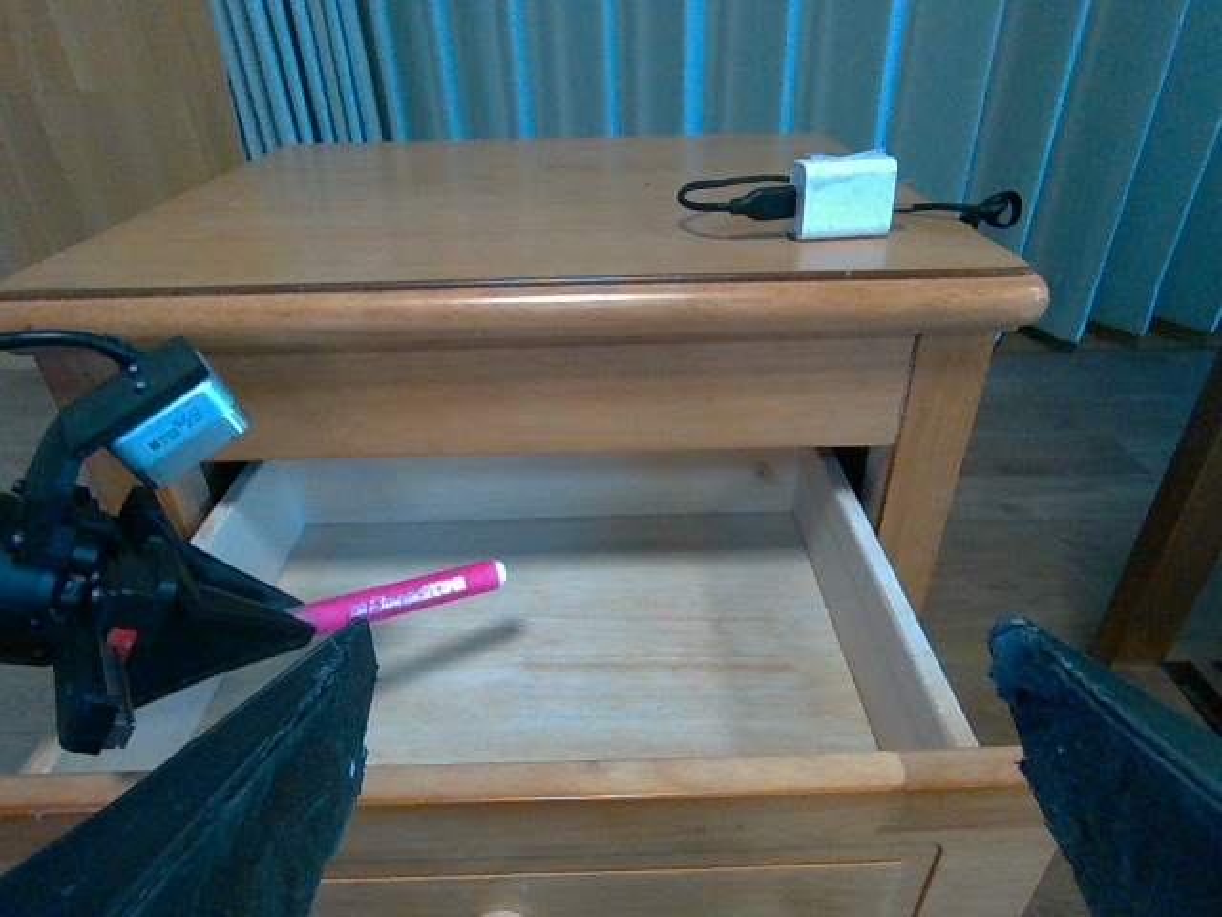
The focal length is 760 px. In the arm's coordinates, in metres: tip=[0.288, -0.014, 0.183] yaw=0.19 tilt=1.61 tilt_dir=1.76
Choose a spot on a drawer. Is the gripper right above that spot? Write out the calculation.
Drawer: pixel (575, 774)
Where the gripper would land: below the image
Offset right in the image ≈ -0.024 m
Offset up in the image ≈ 0.082 m
Image right, in the arm's axes = (cos(yaw), sin(yaw)) = (cos(0.19), sin(0.19)) = (0.982, 0.189)
Image up, in the arm's axes = (-sin(yaw), cos(yaw)) = (-0.189, 0.982)
Move = offset right · image right + offset up · image up = -0.024 · (0.982, 0.189) + 0.082 · (-0.189, 0.982) = (-0.039, 0.076) m
New position = tip + move = (0.288, -0.014) + (-0.039, 0.076) = (0.249, 0.062) m
Length of the move = √((-0.039)² + 0.076²) = 0.085 m
Lined up (within 0.02 m)? 0.085 ≥ 0.02, so no
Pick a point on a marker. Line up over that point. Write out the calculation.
Marker: pixel (403, 598)
Where the gripper would land: below the image
Offset right in the image ≈ -0.111 m
Offset up in the image ≈ 0.203 m
Image right, in the arm's axes = (cos(yaw), sin(yaw)) = (cos(0.19), sin(0.19)) = (0.982, 0.189)
Image up, in the arm's axes = (-sin(yaw), cos(yaw)) = (-0.189, 0.982)
Move = offset right · image right + offset up · image up = -0.111 · (0.982, 0.189) + 0.203 · (-0.189, 0.982) = (-0.147, 0.178) m
New position = tip + move = (0.288, -0.014) + (-0.147, 0.178) = (0.141, 0.164) m
Length of the move = √((-0.147)² + 0.178²) = 0.231 m
Lined up to begin with (within 0.02 m)? 0.231 ≥ 0.02, so no
